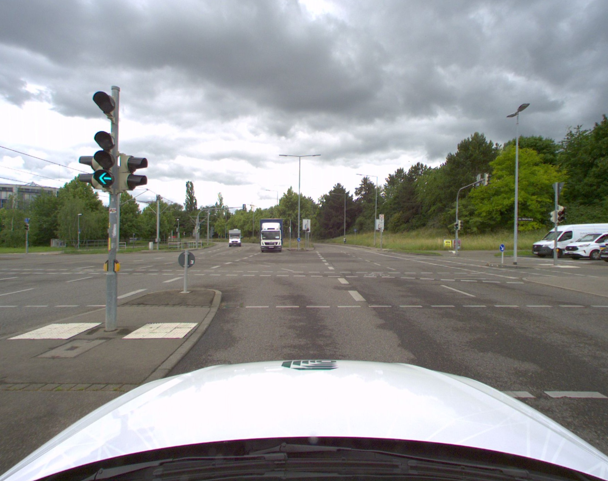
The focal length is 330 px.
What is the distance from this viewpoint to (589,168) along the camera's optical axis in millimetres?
45976

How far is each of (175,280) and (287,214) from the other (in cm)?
4708

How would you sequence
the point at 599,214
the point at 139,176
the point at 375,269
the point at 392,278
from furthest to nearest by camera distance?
the point at 599,214
the point at 375,269
the point at 392,278
the point at 139,176

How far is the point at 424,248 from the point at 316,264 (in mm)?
21074

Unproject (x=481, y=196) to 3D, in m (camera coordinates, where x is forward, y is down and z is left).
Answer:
(45.84, -5.94, -24.39)

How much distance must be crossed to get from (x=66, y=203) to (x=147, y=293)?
50.1 metres

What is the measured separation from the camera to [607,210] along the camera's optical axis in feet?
132

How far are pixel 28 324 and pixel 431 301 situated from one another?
26.1 ft

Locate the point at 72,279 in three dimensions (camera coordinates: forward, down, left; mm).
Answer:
(12696, 1455, 8747)

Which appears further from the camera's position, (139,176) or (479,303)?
(479,303)

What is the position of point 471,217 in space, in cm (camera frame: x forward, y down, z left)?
(4741, -325, -2371)

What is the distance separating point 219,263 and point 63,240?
130ft

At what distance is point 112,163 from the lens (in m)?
5.20

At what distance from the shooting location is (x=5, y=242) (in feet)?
139

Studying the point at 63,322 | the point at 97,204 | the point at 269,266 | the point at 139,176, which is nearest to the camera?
the point at 139,176

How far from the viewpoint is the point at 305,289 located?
9788 mm

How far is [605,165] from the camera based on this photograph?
41424mm

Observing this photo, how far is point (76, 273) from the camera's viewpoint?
15.2 metres

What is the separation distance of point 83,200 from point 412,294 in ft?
213

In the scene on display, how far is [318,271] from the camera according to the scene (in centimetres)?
1510

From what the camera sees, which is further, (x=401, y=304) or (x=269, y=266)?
(x=269, y=266)

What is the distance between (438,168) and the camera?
62.9m

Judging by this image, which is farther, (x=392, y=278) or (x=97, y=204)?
(x=97, y=204)
